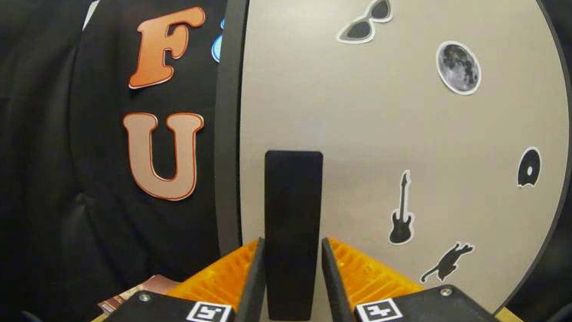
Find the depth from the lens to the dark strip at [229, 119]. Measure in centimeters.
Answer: 16.4
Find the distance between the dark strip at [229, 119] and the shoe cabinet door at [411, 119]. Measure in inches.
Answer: 4.9
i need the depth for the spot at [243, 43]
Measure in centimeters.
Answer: 15.6
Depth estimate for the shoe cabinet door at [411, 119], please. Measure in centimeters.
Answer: 15.4
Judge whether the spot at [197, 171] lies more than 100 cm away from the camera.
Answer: No
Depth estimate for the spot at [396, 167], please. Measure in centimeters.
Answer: 15.9
